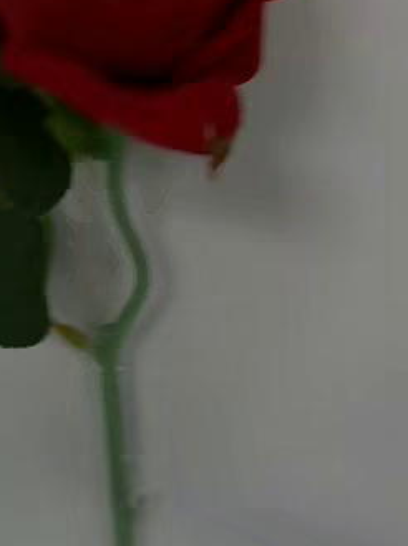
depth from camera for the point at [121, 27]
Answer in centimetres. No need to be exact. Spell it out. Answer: Thirteen centimetres
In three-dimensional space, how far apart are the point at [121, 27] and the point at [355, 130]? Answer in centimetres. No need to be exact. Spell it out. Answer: Eight centimetres
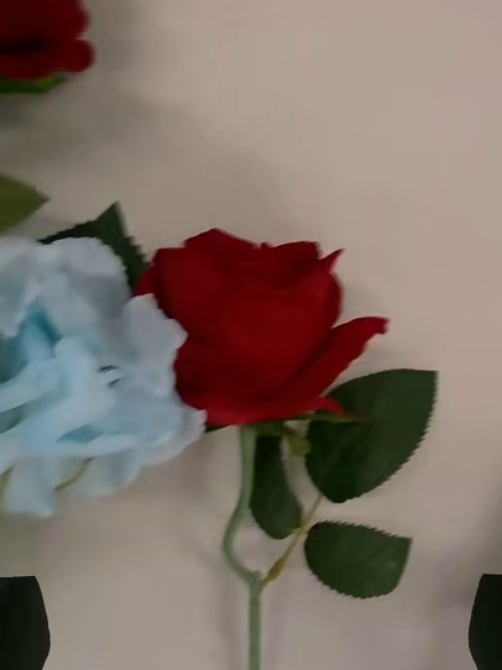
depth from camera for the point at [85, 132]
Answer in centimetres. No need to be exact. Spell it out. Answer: Nineteen centimetres
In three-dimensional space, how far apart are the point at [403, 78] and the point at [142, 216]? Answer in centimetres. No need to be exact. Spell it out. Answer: Eleven centimetres
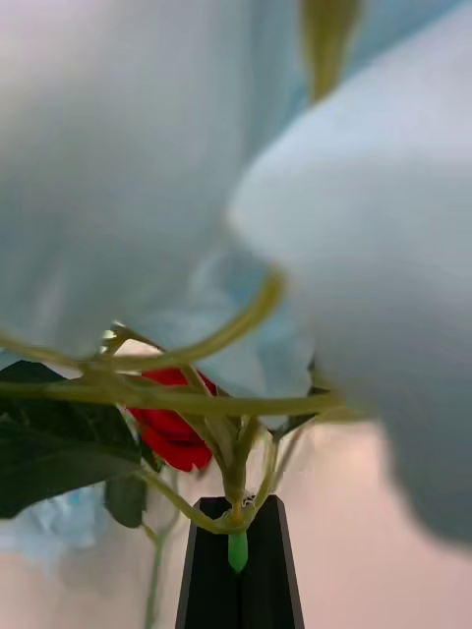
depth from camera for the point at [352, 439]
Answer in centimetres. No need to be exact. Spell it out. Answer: Twenty-nine centimetres
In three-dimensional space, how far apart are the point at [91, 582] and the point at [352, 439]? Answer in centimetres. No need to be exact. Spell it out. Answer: Twenty-five centimetres
